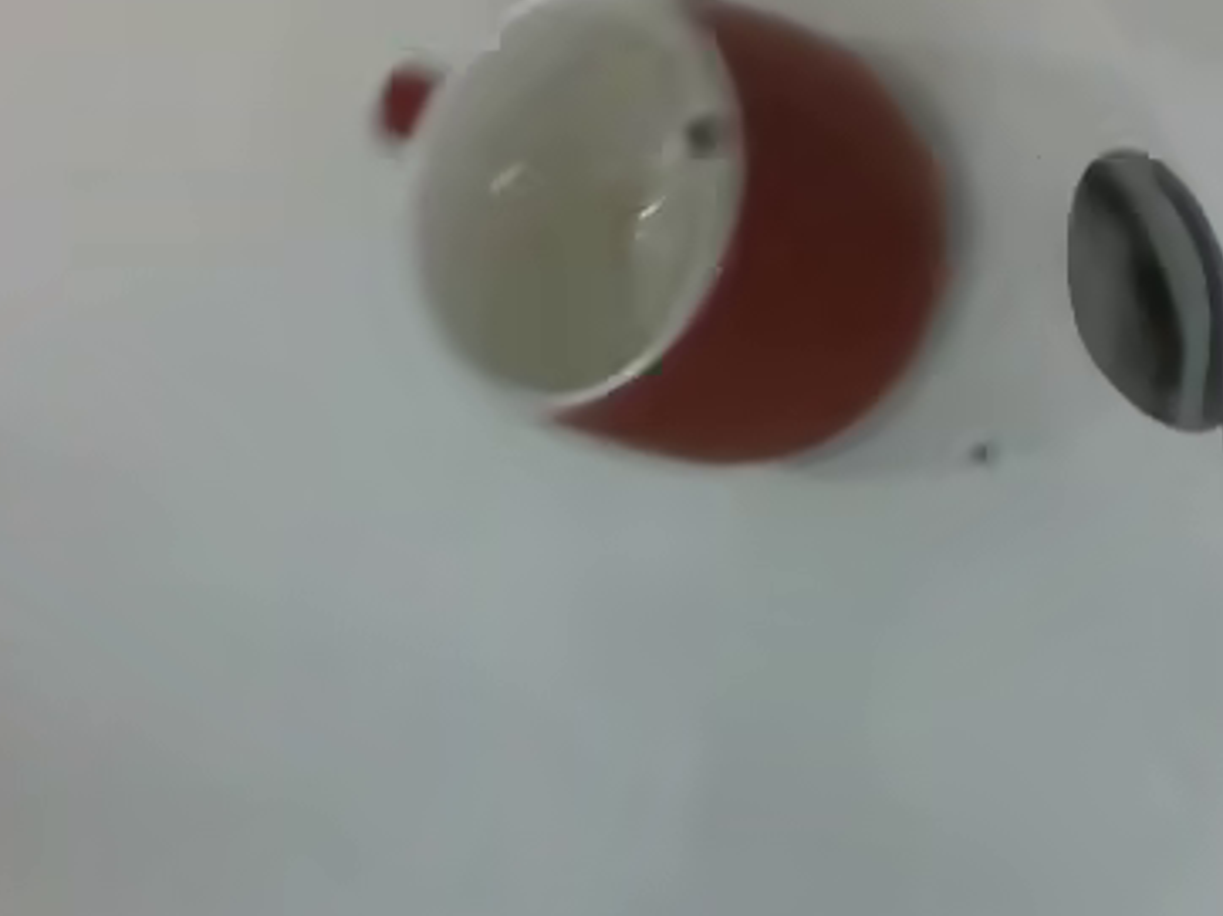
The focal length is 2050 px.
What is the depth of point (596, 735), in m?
0.50
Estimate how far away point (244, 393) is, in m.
0.56
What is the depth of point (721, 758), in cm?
48.0
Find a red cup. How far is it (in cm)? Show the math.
Pixel: (599, 275)
Edge pixels: (413, 226), (944, 226)
Size in pixels = 944 - 413 = 531 px
Real size ≈ 11.0 cm
Depth = focal length * real size / size in pixels = 2050 * 11.0 / 531 = 42.5 cm
